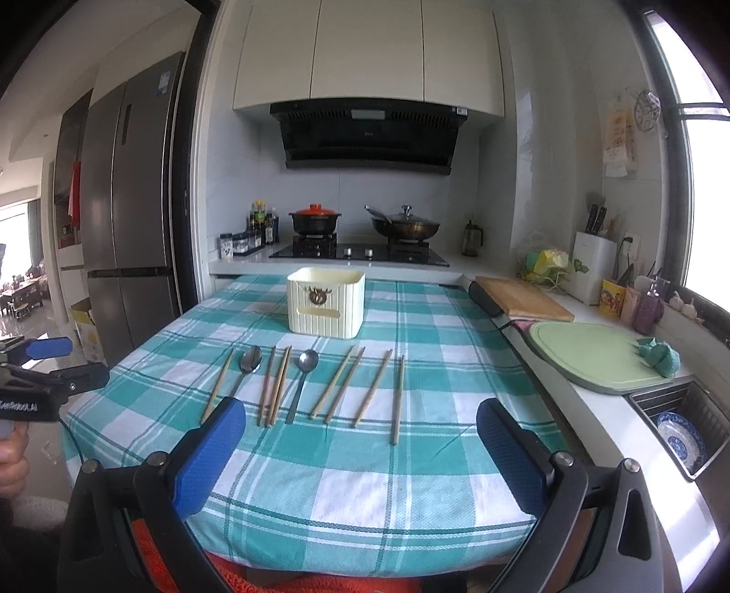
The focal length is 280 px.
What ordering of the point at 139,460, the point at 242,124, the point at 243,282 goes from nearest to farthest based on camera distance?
1. the point at 139,460
2. the point at 243,282
3. the point at 242,124

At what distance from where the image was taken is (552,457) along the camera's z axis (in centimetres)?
6.6

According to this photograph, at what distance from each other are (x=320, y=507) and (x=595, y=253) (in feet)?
3.46

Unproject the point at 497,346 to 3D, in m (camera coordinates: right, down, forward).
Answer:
(0.324, 0.073, 0.602)

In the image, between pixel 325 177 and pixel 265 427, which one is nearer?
pixel 265 427

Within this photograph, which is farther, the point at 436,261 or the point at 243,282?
the point at 436,261

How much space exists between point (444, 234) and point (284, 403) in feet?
4.54

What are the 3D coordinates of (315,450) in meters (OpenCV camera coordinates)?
(-0.057, 0.173, 0.327)

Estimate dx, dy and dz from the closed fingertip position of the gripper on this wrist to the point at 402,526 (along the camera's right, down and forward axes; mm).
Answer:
(43, 184, 102)

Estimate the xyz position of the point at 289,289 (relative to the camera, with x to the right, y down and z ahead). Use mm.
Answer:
(-155, -56, 602)

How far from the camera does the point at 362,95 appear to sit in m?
0.94

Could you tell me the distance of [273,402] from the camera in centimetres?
40.3

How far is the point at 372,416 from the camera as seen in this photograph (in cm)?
39.6

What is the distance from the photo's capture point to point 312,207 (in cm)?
124.7

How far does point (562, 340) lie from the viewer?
46.8cm

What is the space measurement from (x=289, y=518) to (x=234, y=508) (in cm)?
6.3

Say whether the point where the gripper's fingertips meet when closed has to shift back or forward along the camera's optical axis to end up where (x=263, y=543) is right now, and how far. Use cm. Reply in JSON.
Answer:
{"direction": "forward", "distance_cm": 7.2}

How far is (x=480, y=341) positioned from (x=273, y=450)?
1.683 ft

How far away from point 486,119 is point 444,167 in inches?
14.35

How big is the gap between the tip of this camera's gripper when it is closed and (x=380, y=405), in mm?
309

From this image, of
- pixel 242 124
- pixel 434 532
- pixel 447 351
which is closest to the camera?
pixel 434 532

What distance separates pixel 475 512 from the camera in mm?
237

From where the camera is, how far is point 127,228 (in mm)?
952

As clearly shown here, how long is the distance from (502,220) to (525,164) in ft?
0.95

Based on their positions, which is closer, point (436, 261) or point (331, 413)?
point (331, 413)

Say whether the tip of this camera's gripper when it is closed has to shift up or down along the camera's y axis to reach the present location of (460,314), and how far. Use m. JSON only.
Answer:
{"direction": "up", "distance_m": 0.038}

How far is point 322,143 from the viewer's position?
4.046 feet
